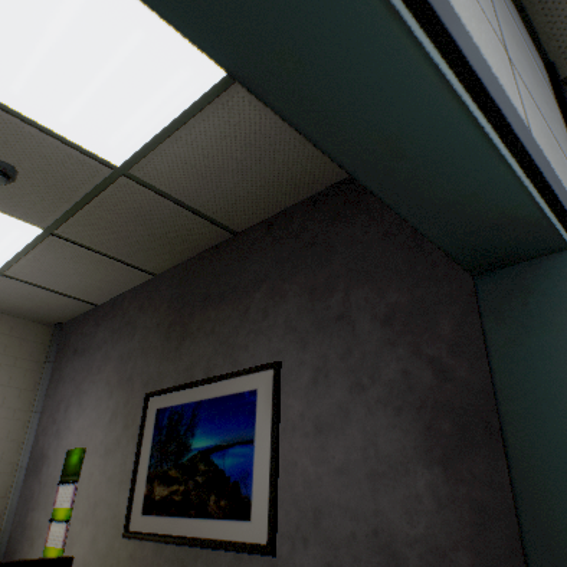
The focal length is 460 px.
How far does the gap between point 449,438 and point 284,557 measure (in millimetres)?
945

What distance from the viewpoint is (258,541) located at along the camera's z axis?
219 cm

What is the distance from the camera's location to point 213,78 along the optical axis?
2.04m

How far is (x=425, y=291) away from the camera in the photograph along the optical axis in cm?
204

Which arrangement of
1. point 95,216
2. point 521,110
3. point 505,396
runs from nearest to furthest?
point 505,396
point 521,110
point 95,216

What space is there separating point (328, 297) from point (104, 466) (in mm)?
2207

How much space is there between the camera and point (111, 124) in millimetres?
2304

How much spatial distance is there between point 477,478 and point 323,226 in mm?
1484

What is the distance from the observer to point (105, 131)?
2.35m

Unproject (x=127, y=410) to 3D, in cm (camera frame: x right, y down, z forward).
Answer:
(-116, 94, 342)

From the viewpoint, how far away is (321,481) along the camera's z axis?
2075 mm

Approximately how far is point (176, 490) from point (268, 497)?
756 millimetres

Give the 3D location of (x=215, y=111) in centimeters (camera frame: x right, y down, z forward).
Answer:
(-33, -84, 221)

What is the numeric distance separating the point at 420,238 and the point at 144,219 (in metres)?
1.84

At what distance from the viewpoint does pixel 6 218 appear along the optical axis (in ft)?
10.2

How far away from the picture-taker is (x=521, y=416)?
2.94ft

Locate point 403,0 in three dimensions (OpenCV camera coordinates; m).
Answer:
(0.14, -0.32, 0.51)

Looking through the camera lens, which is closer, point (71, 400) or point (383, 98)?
point (383, 98)

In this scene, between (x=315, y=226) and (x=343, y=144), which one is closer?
(x=343, y=144)

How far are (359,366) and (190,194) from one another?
1475mm

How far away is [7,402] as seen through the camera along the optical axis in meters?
4.54

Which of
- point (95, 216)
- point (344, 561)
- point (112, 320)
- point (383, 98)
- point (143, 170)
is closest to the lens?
point (383, 98)

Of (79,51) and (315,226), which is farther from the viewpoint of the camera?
(315,226)
